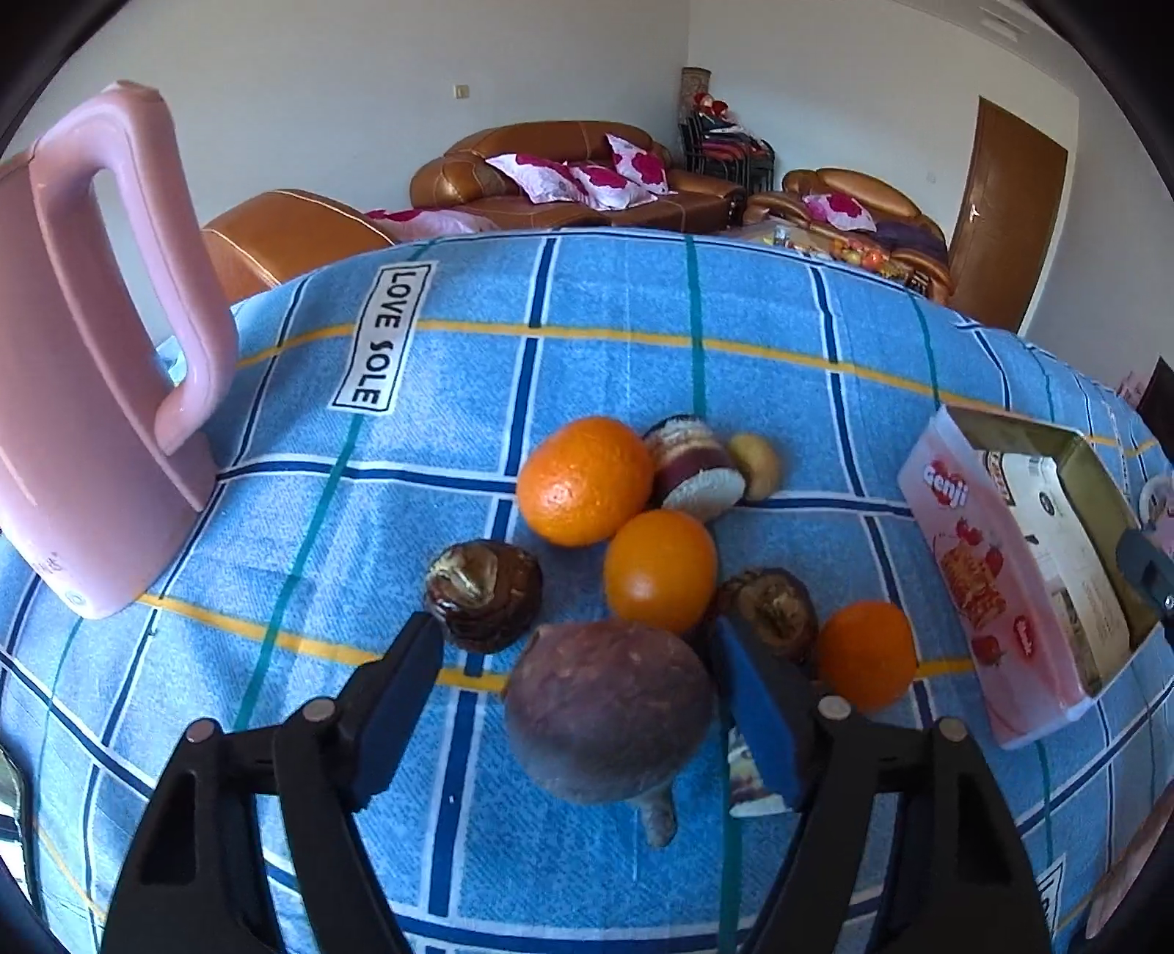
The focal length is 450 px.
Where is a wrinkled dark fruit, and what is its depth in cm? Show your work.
Location: (483, 588)
Edge pixels: (483, 540), (483, 652)
Size in pixels = 652 − 540 = 112 px
Actual size ≈ 3.4 cm
Depth = focal length × actual size / size in pixels = 450 × 3.4 / 112 = 13.7 cm
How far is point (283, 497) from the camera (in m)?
0.169
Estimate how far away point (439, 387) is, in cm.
19.2
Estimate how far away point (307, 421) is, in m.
0.188
